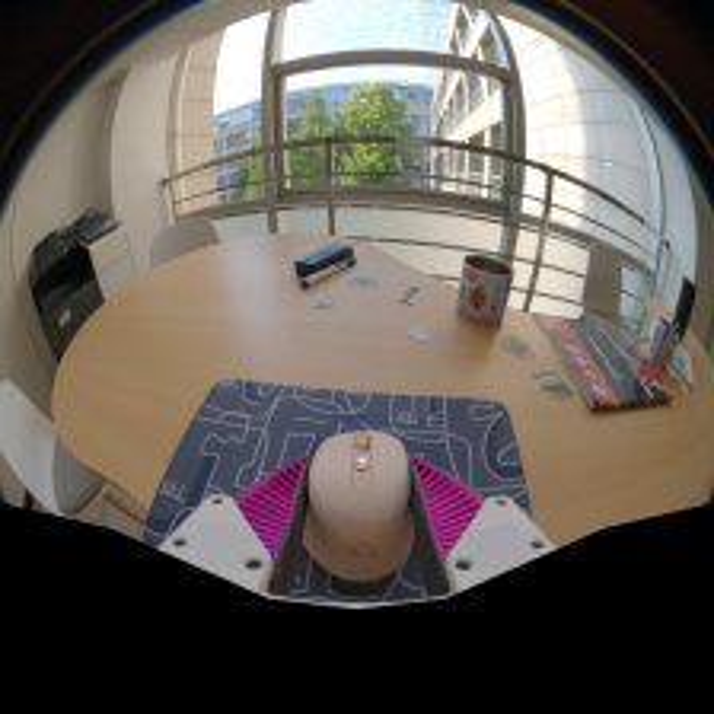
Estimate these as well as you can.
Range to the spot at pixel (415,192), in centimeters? 143.4 cm
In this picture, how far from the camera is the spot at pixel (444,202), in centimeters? 143.0 cm
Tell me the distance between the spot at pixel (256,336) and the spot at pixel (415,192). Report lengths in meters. 1.516 m
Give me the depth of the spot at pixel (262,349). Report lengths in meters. 0.330 m
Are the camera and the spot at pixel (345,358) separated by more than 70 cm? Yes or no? no
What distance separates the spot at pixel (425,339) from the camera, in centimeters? 34.2 cm
